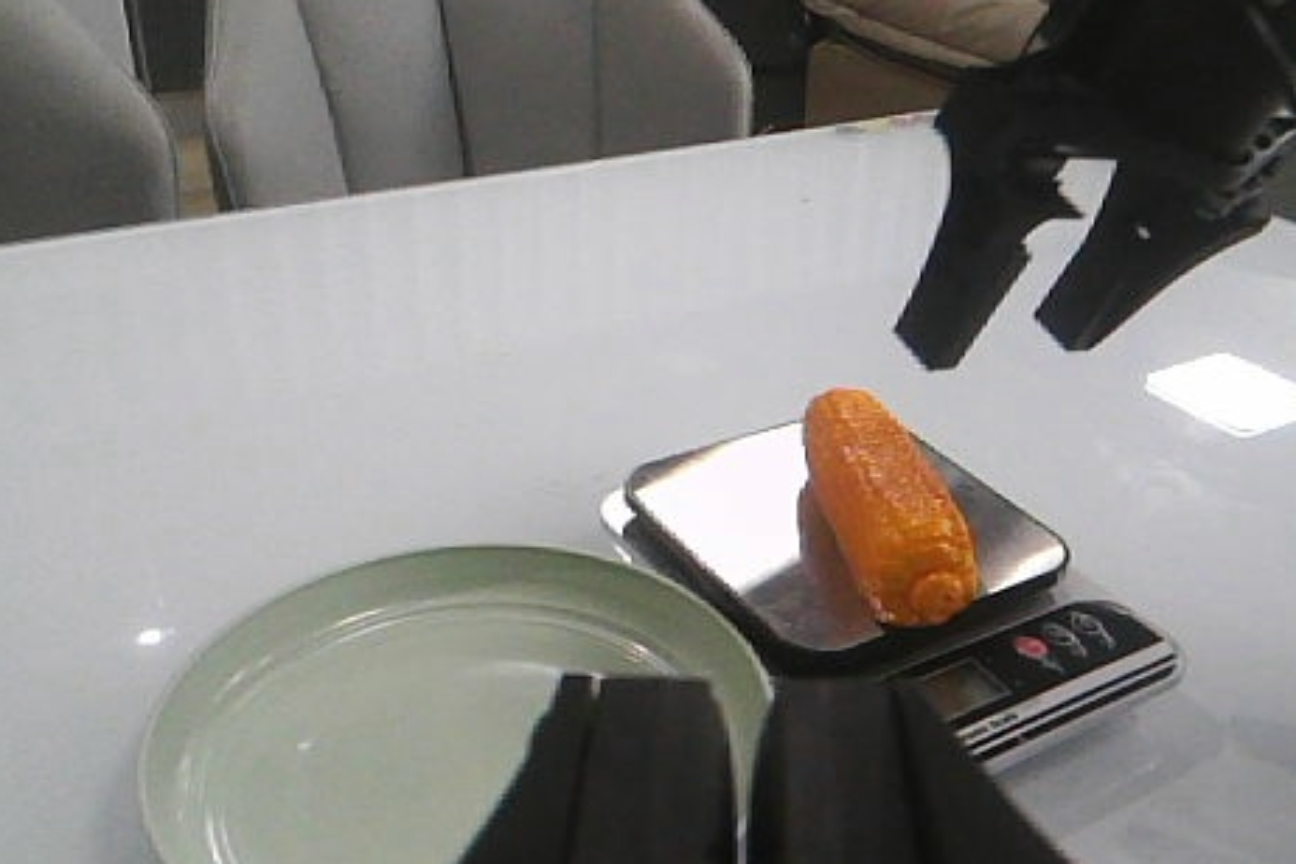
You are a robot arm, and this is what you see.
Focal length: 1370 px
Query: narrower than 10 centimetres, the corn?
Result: yes
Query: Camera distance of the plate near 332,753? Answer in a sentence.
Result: I'd estimate 45.3 centimetres.
